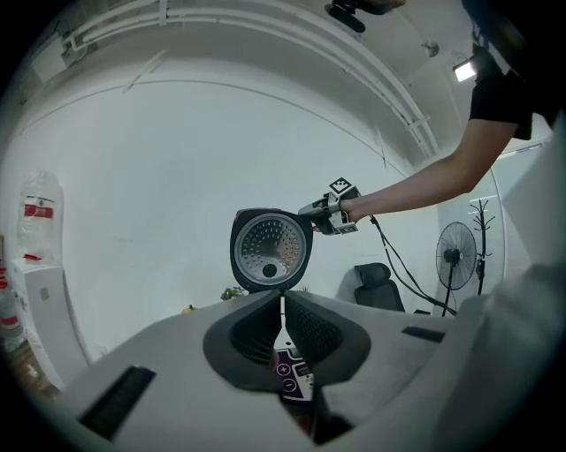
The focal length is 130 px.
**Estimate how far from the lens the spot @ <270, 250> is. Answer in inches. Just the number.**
16.8

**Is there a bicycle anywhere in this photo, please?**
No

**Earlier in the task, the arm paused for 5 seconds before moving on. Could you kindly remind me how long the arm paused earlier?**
5 seconds

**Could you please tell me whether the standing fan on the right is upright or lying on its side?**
Upright

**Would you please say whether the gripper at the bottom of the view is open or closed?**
Closed, or nearly closed

